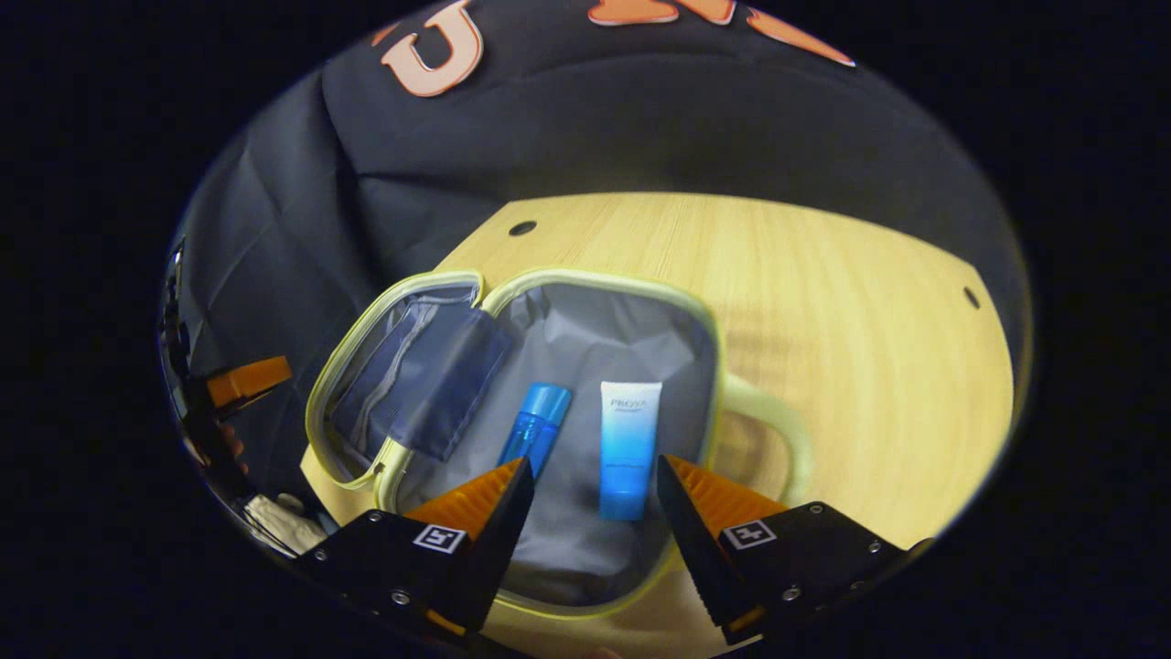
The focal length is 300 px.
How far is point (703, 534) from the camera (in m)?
0.077
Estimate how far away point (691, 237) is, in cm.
34.6
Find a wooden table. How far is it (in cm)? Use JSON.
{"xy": [823, 293], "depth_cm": 24.7}
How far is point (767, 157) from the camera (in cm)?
30.9
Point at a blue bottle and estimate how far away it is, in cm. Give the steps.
Pixel: (534, 431)
Endpoints: (515, 420), (556, 439)
Apparent size = √((556 − 515)² + (439 − 420)²) = 45 px
Actual size ≈ 3.7 cm
Depth = focal length × actual size / apparent size = 300 × 3.7 / 45 = 24.7 cm
